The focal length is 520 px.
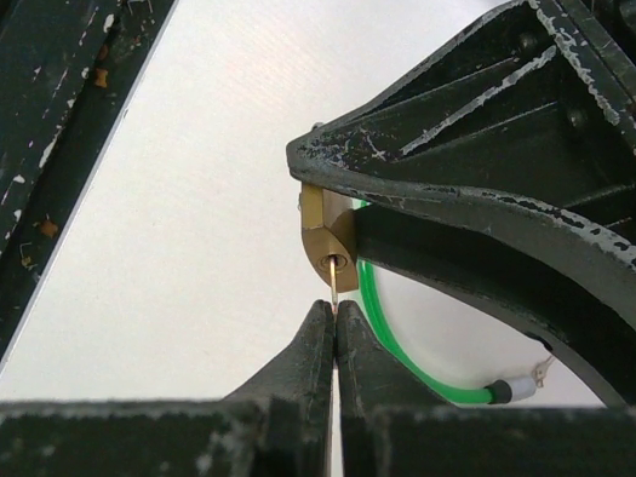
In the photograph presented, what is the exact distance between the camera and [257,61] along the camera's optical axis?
1.085 ft

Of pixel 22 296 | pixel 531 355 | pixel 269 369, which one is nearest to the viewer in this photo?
pixel 269 369

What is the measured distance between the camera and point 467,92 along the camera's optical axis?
5.57 inches

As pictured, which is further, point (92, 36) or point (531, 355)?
point (531, 355)

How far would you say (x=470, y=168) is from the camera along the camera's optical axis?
5.03 inches

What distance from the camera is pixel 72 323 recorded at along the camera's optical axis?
280 mm

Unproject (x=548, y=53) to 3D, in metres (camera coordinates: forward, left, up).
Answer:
(0.120, -0.054, 0.043)

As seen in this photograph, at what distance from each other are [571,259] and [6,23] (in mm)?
274

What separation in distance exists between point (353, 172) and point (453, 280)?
47mm

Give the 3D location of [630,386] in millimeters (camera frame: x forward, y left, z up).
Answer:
(126, -78, -37)

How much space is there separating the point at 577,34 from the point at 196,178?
9.29 inches

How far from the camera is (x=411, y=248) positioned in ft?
0.553

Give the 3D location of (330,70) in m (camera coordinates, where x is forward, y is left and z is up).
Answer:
(0.361, -0.009, 0.115)

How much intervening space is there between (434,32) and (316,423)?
40.3cm

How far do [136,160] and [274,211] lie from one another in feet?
0.298

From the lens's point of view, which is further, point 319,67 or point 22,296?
point 319,67

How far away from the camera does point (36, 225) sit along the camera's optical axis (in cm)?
27.1

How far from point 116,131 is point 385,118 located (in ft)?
0.634

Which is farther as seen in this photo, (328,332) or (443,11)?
(443,11)

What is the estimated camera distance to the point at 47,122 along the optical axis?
0.265m

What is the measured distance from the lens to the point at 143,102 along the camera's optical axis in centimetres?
29.6

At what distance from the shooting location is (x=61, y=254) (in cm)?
27.5

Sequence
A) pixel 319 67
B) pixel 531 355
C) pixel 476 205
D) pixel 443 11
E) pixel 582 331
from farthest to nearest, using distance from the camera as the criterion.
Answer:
pixel 531 355 → pixel 443 11 → pixel 319 67 → pixel 582 331 → pixel 476 205
